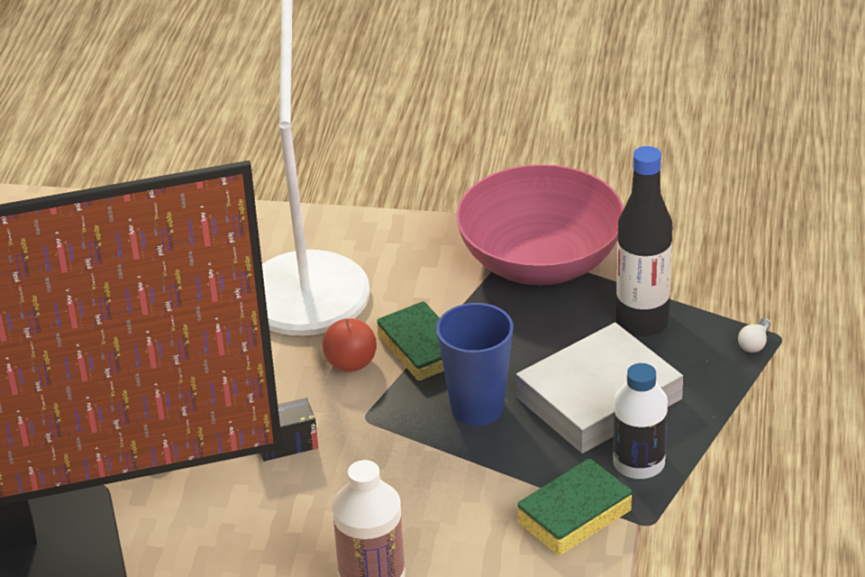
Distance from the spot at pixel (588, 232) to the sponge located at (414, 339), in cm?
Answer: 29
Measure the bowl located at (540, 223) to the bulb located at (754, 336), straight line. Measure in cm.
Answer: 33
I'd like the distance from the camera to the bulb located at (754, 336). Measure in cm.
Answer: 239
